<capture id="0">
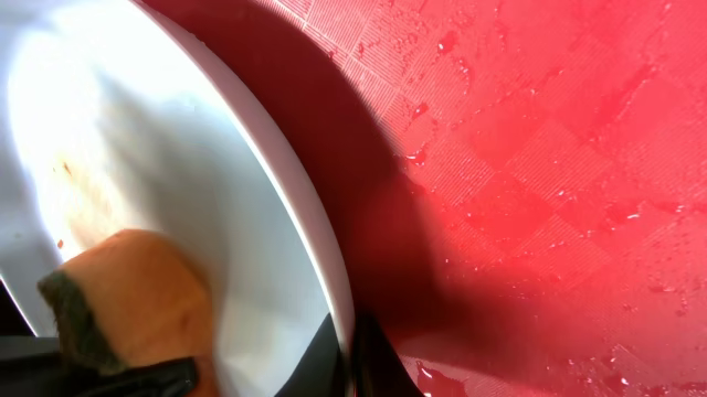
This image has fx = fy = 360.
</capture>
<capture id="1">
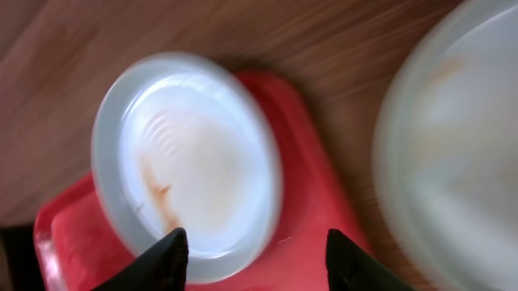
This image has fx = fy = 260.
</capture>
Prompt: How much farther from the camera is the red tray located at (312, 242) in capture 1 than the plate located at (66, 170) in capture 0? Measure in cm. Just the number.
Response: 5.0

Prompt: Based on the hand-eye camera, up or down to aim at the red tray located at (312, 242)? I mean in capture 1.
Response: down

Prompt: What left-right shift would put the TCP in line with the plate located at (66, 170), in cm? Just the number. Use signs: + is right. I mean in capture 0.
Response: -11.4

